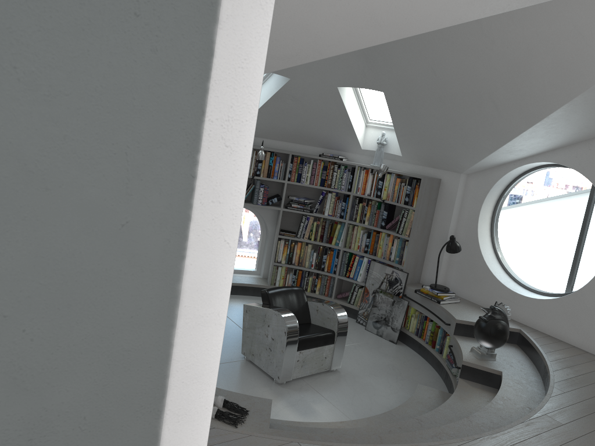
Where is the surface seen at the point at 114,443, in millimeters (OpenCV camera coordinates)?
(-510, 658, 1436)

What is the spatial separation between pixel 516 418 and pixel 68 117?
386cm

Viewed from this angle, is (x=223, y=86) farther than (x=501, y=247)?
No

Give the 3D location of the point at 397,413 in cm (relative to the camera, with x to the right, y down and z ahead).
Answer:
(84, 173, 432)

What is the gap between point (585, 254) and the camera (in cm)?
3755

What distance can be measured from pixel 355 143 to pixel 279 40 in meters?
4.23

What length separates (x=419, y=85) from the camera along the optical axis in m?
5.14

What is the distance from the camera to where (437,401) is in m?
4.64

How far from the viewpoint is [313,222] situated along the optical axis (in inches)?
283

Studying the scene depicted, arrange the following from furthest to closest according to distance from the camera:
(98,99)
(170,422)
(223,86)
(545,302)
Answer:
(545,302) > (170,422) > (223,86) > (98,99)

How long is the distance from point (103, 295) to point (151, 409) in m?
0.39

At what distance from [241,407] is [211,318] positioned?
205 centimetres

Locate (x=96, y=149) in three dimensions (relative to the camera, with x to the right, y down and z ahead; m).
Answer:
(-0.48, -0.14, 1.24)

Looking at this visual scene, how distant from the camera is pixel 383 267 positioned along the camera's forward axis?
260 inches

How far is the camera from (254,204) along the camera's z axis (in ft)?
22.8

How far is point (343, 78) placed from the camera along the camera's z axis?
5.78m

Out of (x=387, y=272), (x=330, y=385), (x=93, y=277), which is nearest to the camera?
(x=93, y=277)

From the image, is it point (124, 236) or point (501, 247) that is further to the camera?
point (501, 247)

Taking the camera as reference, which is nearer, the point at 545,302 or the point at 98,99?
the point at 98,99

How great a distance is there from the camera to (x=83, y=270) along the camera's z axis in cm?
128

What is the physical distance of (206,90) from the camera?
137 cm

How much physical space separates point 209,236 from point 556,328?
16.3 feet

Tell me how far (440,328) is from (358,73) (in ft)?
9.77
